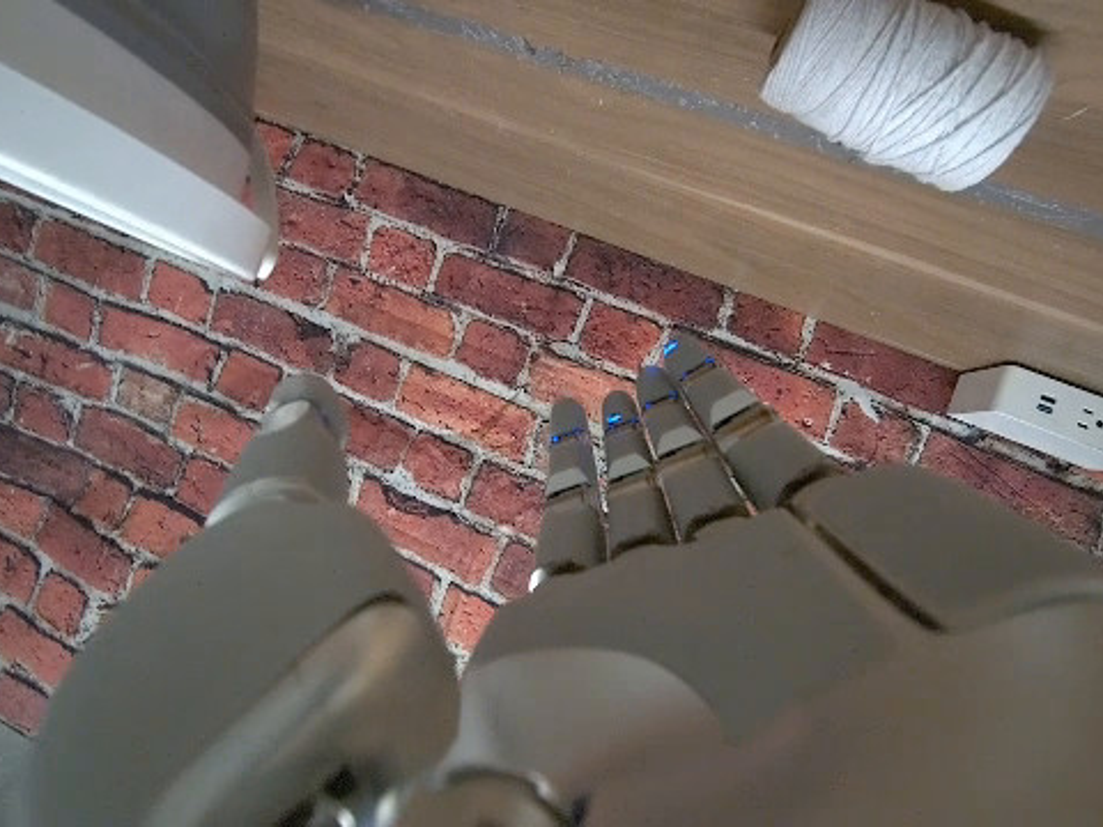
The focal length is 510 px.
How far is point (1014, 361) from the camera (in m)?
0.468
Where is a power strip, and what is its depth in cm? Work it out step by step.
Location: (1023, 405)
Opposite edges: (1045, 453), (1070, 387)
Size in pixels = √((1070 - 1045)² + (453 - 387)²) = 71 px
True size ≈ 6.5 cm
Depth = focal length × true size / size in pixels = 510 × 6.5 / 71 = 46.7 cm
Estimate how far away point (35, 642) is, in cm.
68.4
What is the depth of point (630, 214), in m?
0.501
